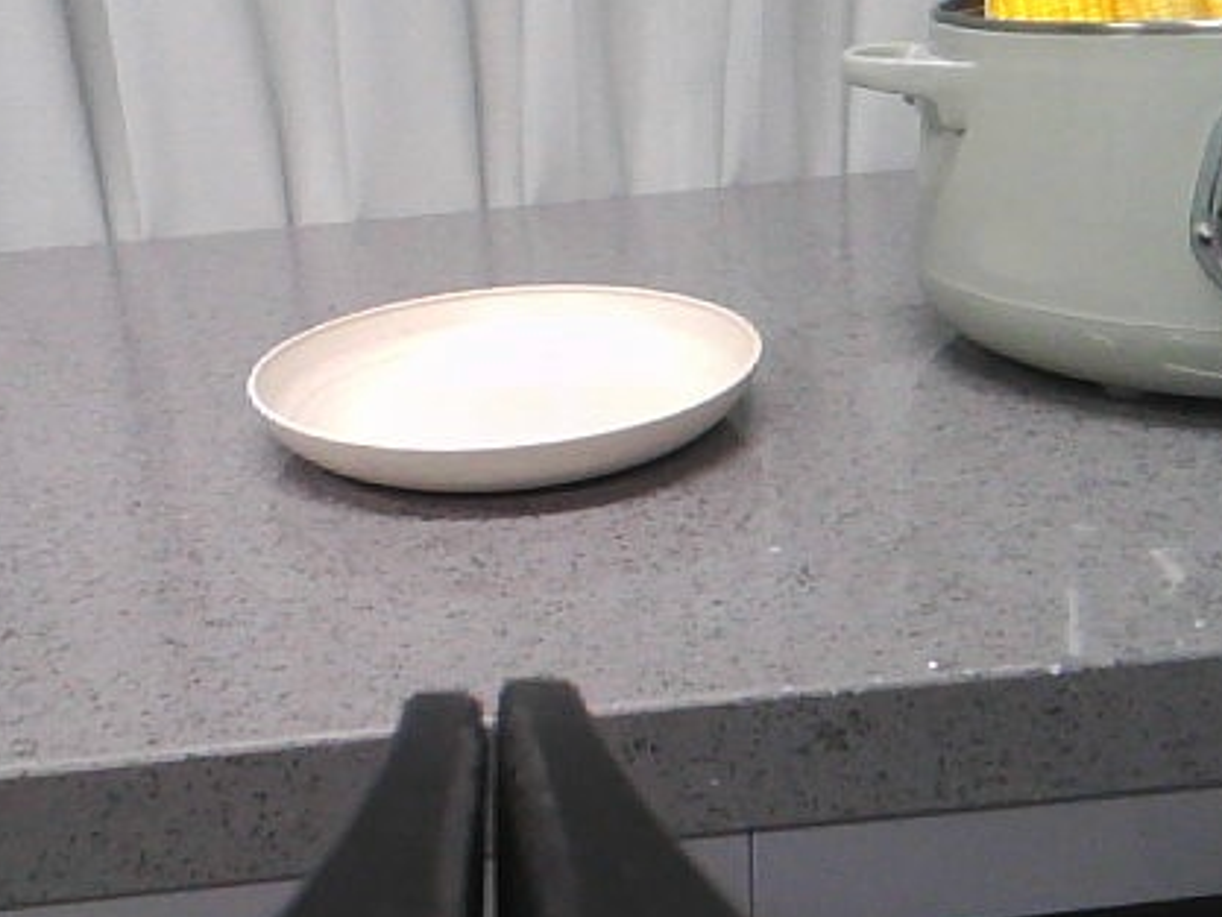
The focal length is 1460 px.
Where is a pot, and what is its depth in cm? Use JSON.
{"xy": [1202, 209], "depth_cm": 46.7}
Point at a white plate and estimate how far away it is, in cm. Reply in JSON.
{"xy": [520, 385], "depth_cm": 59.3}
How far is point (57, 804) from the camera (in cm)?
36.9
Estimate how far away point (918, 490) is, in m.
0.48
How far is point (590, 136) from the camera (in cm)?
96.4
